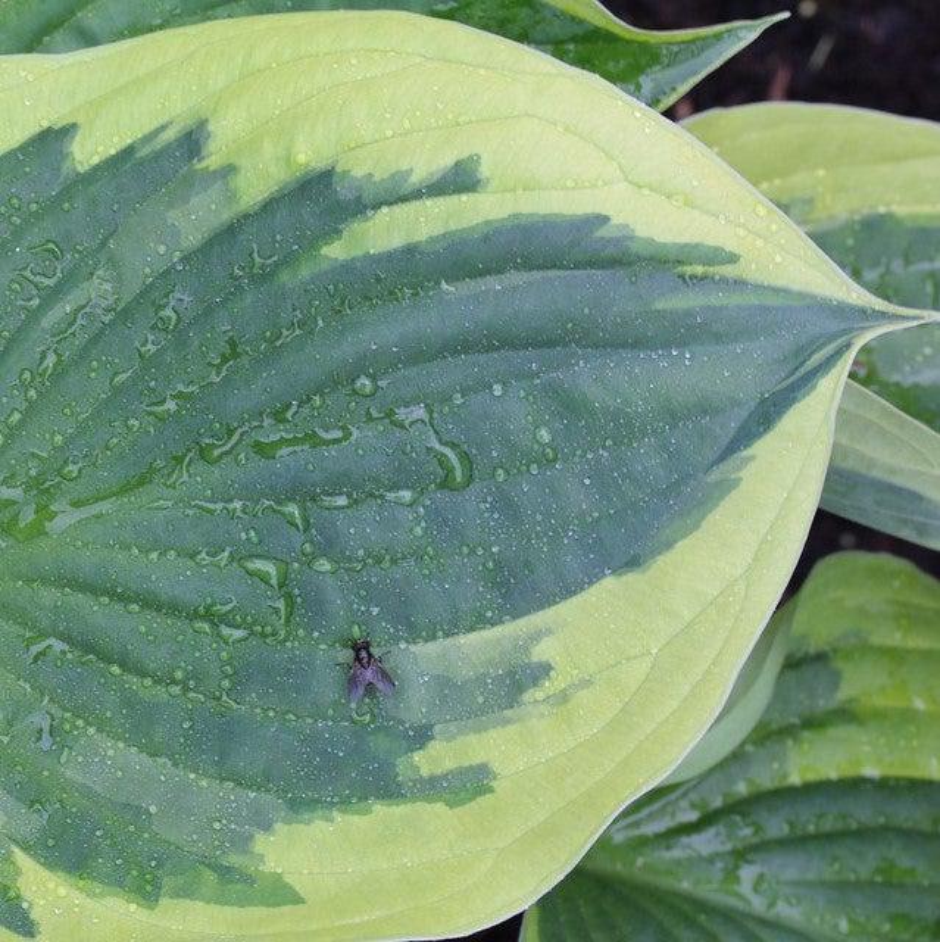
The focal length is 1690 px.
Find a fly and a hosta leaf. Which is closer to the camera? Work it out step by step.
Fly: pixel (367, 673), depth ≈ 22.1 cm
Hosta leaf: pixel (742, 701), depth ≈ 26.3 cm
Comparison: 22.1 < 26.3
Answer: fly
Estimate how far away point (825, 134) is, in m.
0.28
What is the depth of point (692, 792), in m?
0.30
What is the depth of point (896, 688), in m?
0.29
